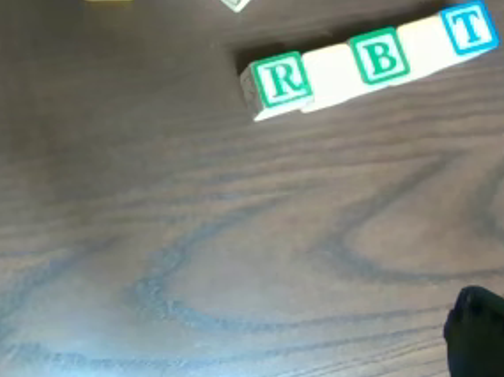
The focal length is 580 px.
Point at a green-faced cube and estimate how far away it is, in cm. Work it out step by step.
Position in the image: (274, 78)
Edges: (269, 59), (283, 112)
Apparent size = √((283 - 269)² + (112 - 59)²) = 55 px
Physical size ≈ 3.1 cm
Depth = focal length × physical size / apparent size = 580 × 3.1 / 55 = 32.7 cm
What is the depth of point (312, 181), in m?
0.342
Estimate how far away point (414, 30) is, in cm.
33.4
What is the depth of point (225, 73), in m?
0.350
